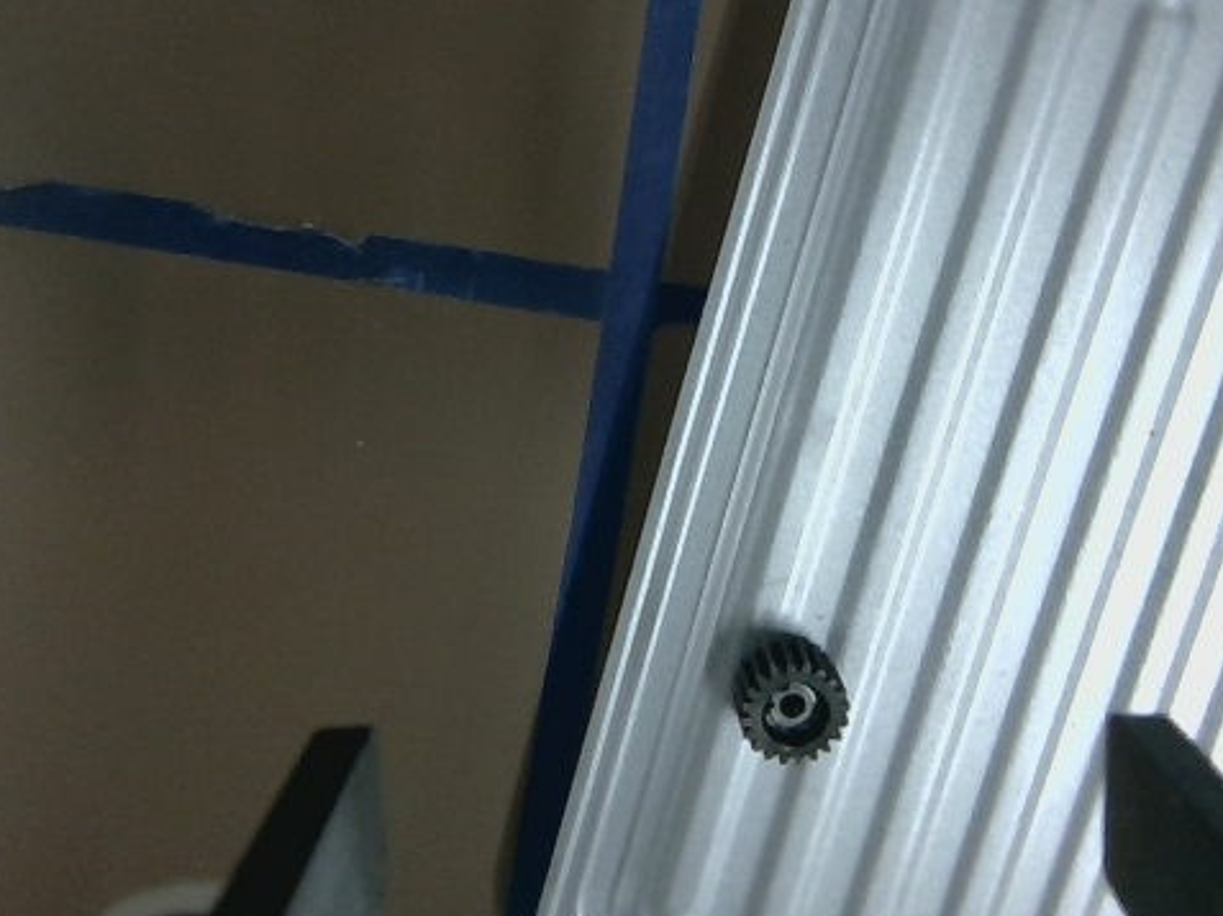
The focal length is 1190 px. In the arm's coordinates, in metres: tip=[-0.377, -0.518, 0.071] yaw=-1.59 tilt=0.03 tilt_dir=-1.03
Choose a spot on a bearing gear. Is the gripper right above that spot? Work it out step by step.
Bearing gear: at (785, 691)
Where the gripper would land: (696, 569)
Error right in the picture ≈ 0.016 m
Error up in the picture ≈ -0.021 m
Picture right, in the arm's axes = (cos(yaw), sin(yaw)) = (cos(-1.59), sin(-1.59)) = (-0.019, -1.000)
Picture up, in the arm's axes = (-sin(yaw), cos(yaw)) = (1.000, -0.019)
Move = error right × picture right + error up × picture up = 0.016 × (-0.019, -1.000) + (-0.021) × (1.000, -0.019) = (-0.021, -0.016) m
New position = tip + move = (-0.377, -0.518) + (-0.021, -0.016) = (-0.398, -0.534) m
Length of the move = √((-0.021)² + (-0.016)²) = 0.026 m
Lined up (within 0.02 m)? 0.026 ≥ 0.02, so no
